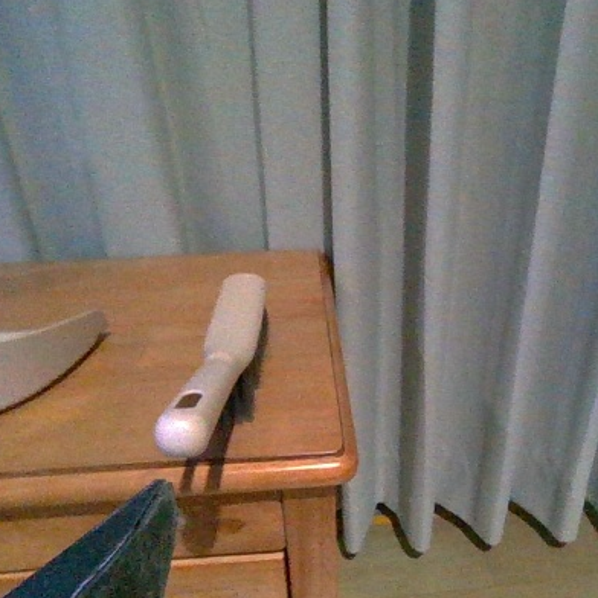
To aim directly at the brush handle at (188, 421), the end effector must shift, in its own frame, down.
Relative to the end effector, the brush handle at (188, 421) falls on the left.
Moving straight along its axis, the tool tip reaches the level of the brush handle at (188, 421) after 169 mm.
